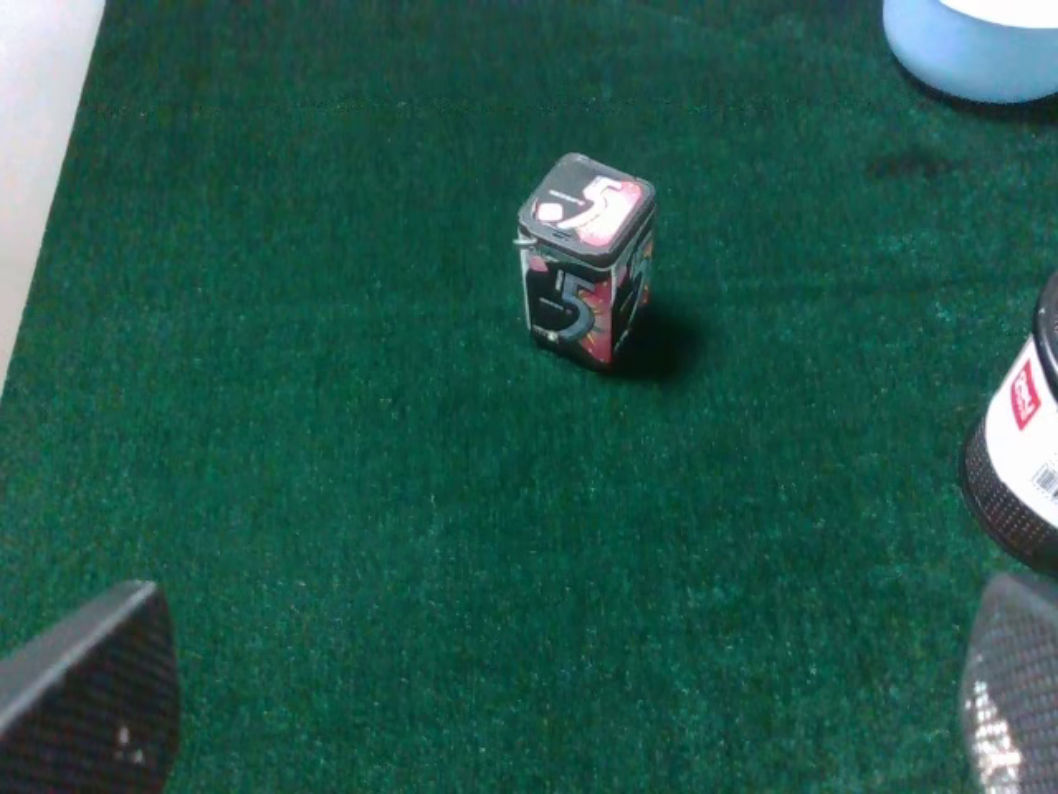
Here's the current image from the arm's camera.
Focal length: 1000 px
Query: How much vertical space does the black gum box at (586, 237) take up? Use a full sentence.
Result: The black gum box at (586, 237) rises 8.0 cm from the tabletop.
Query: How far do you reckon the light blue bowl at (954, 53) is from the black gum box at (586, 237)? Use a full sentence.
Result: The segment joining the light blue bowl at (954, 53) and the black gum box at (586, 237) has a length of 23.3 cm.
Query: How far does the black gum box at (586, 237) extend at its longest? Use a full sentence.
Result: Measured end to end, the black gum box at (586, 237) is approximately 8.5 cm.
